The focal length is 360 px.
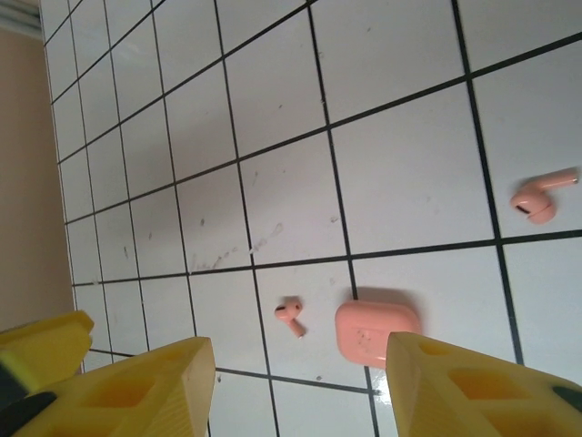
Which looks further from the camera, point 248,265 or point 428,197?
point 248,265

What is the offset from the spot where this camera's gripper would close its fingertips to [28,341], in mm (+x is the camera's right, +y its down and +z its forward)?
(-124, 21, 72)

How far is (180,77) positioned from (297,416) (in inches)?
13.84

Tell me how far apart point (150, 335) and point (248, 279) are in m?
0.193

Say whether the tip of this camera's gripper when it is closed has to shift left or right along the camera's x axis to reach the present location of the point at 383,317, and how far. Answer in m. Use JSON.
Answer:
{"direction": "right", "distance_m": 0.059}

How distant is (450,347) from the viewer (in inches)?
3.12

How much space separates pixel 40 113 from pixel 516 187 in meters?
0.745

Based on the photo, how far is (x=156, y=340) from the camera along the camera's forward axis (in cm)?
43.3

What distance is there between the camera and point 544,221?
19.0 cm

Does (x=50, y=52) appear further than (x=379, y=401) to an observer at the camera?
Yes

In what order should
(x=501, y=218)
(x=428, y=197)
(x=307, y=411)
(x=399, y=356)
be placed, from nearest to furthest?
1. (x=399, y=356)
2. (x=501, y=218)
3. (x=428, y=197)
4. (x=307, y=411)

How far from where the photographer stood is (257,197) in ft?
1.058

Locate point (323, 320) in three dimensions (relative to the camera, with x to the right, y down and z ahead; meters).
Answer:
(0.026, 0.078, 0.286)

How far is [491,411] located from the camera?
5.6 cm

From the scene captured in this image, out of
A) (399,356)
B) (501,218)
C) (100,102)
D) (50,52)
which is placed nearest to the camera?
(399,356)

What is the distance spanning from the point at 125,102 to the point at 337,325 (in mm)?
382

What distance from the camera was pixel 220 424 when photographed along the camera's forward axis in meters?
0.370

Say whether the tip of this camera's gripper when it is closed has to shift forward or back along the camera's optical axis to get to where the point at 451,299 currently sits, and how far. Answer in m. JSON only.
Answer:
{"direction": "forward", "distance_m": 0.134}

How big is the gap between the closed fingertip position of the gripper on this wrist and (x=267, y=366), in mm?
252

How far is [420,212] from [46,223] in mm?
637

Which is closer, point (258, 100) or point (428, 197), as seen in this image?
point (428, 197)

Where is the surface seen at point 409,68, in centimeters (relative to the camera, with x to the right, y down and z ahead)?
(7.8, -10.1, 23.5)

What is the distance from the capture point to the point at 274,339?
31.8 centimetres

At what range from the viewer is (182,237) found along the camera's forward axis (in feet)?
1.289

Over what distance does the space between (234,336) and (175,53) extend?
303 mm

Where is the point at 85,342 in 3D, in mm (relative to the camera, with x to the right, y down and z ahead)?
(-109, 63, 188)

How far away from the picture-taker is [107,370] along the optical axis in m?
0.073
